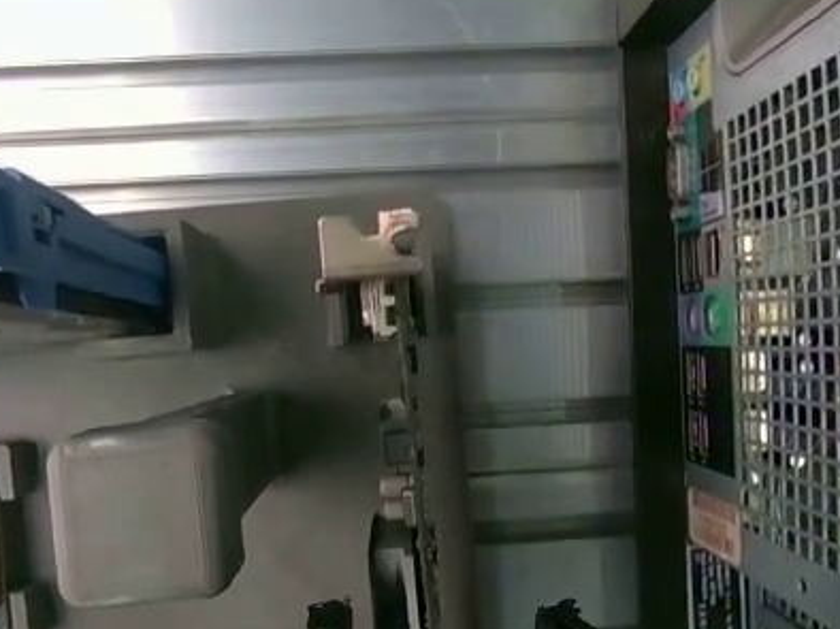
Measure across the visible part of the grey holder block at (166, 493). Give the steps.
Physical size ≈ 3.0 cm
Endpoints: (159, 416), (177, 597)
Apparent size = √((177 − 159)² + (597 − 416)²) = 182 px
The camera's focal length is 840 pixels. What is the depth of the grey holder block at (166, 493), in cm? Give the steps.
Depth = focal length × physical size ÷ apparent size = 840 × 3.0 ÷ 182 = 13.8 cm
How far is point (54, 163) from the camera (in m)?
0.278
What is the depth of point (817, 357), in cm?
19.0
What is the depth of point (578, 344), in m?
0.286
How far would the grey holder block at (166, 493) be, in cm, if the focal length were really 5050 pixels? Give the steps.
Depth = focal length × physical size ÷ apparent size = 5050 × 3.0 ÷ 182 = 83.2 cm
